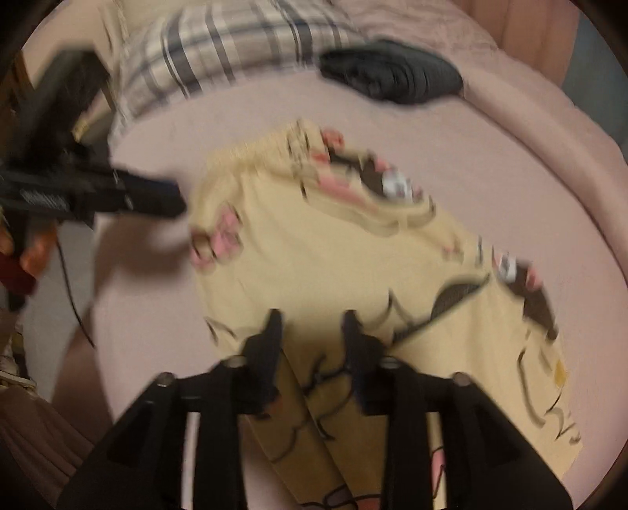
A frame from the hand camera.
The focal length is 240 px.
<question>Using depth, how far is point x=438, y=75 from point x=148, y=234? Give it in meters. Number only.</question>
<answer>0.496</answer>
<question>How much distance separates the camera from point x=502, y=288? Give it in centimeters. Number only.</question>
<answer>14.6</answer>
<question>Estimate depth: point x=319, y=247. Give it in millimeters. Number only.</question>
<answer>176</answer>
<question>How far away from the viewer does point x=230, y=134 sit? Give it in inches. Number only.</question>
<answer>10.7</answer>
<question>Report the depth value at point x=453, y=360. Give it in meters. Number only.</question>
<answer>0.128</answer>
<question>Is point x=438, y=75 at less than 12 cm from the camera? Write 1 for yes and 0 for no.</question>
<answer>0</answer>
